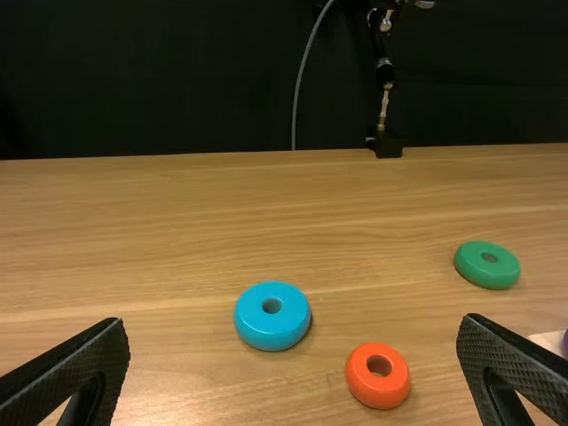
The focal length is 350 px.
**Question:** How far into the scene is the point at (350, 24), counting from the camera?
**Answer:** approximately 61.8 cm

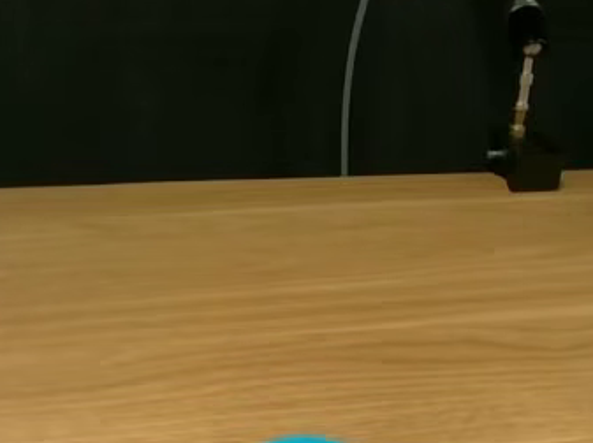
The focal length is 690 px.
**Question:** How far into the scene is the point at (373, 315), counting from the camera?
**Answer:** approximately 41.6 cm

